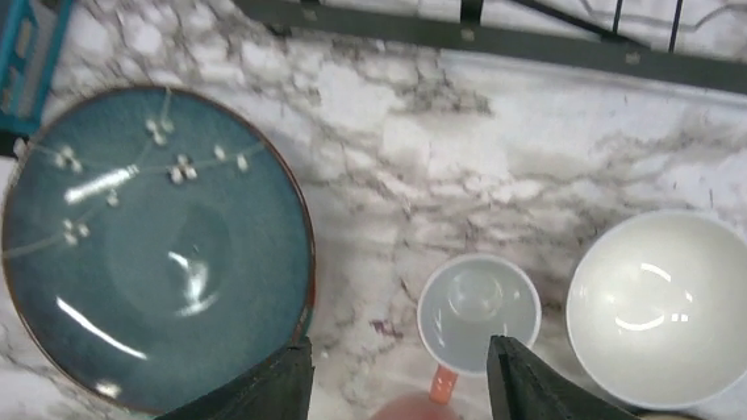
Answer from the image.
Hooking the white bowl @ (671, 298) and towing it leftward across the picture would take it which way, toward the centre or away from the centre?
toward the centre
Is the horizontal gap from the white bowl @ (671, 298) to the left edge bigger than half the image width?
yes
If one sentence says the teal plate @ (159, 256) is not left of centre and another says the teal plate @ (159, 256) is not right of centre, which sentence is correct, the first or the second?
the second
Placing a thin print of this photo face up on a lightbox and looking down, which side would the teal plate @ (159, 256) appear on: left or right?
left
